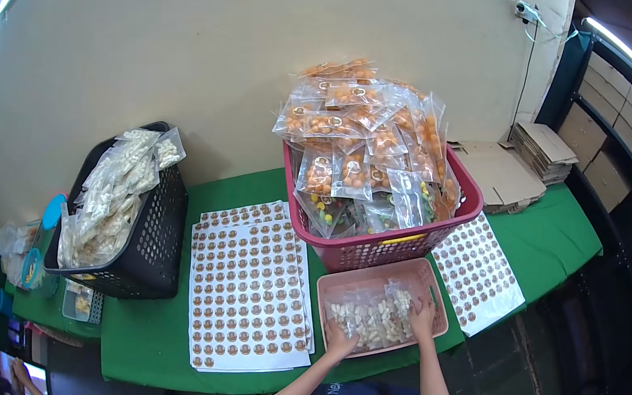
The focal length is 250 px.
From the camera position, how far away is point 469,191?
1.683 ft

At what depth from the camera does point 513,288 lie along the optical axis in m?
0.62

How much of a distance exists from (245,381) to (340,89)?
80.9 cm

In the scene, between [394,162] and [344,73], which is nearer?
[394,162]

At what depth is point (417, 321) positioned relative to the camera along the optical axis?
1.624ft

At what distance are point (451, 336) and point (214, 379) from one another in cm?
67.2

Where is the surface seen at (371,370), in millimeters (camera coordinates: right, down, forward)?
(143, 449, 520)

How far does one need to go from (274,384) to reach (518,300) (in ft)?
2.73

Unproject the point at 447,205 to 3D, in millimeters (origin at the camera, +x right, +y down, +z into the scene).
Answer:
(321, 16, 550)

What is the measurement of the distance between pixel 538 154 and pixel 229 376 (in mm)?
1533

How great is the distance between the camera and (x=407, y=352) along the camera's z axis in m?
0.54

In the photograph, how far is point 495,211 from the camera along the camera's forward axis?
2.648ft

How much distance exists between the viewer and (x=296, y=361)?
1.779ft

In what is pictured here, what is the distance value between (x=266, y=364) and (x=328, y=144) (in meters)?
0.61

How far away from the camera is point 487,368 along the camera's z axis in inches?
39.31

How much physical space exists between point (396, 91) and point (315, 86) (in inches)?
8.89

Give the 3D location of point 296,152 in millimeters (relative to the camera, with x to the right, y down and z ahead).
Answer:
(-52, -119, 649)

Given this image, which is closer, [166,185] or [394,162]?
[394,162]

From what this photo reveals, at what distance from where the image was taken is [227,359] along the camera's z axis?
0.55 m

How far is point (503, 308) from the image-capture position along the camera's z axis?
586 millimetres
